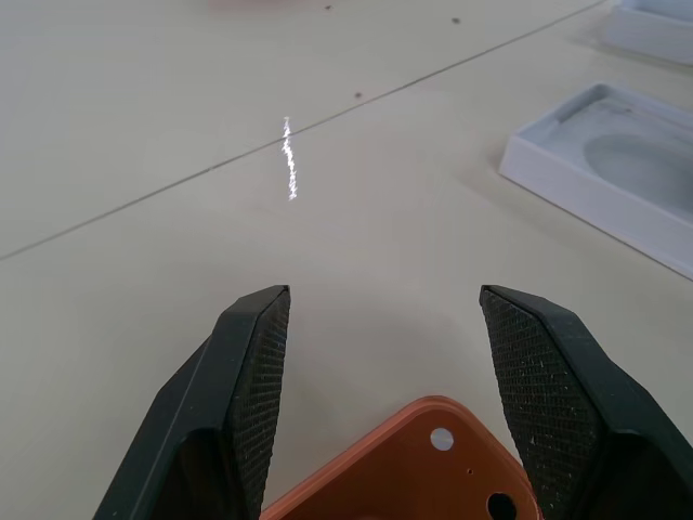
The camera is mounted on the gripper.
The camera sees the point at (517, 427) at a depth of 8 cm.
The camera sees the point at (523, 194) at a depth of 20 cm.
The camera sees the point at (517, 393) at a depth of 8 cm.
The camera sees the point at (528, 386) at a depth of 8 cm.
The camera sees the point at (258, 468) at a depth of 7 cm.
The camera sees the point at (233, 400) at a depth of 6 cm.
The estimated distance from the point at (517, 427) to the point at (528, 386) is 1 cm.
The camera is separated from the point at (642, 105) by 25 cm.
